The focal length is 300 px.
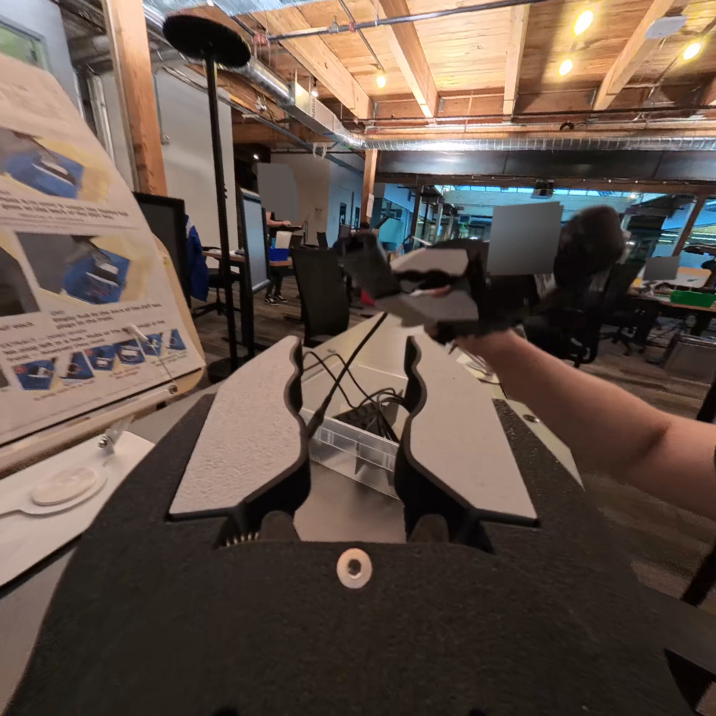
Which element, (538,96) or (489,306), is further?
(538,96)

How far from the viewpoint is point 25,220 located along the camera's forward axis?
0.303 metres

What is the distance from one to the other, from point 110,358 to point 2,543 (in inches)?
8.75

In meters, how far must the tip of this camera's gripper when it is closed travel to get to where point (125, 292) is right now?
0.377

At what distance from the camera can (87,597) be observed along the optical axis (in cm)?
4.9

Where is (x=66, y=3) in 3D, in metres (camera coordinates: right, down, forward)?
(-2.548, -3.102, 2.626)

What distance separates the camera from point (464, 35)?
3.705 metres

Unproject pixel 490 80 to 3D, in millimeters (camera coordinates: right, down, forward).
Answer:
(2011, -4212, 4557)

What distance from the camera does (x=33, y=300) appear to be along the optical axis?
30.0 cm

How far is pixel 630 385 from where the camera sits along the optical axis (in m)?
2.841

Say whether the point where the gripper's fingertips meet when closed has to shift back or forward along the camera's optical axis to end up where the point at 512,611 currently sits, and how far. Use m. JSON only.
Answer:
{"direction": "back", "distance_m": 0.099}

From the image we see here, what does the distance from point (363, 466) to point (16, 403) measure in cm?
40.0

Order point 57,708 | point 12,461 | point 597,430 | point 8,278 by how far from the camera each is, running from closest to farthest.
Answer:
point 57,708 < point 12,461 < point 8,278 < point 597,430

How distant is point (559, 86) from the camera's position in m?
4.495

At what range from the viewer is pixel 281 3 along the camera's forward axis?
7.283ft

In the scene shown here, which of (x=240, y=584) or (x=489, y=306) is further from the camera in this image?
(x=489, y=306)

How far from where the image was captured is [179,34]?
1.464 m

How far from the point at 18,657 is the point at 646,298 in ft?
16.521

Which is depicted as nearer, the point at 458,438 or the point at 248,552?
the point at 248,552

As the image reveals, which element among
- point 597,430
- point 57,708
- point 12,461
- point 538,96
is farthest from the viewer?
point 538,96

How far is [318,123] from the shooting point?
4692mm

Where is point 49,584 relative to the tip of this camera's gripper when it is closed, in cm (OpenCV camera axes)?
(-30.6, 23.3, 15.5)

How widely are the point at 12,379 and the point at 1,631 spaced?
220 mm

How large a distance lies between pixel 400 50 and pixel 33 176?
463.1cm

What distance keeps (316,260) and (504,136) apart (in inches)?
201.57

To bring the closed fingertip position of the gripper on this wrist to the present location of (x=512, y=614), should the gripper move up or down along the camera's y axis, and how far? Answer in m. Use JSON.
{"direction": "down", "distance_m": 0.047}

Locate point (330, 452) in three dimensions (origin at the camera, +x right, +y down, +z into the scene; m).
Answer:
(-0.046, 0.159, 0.507)
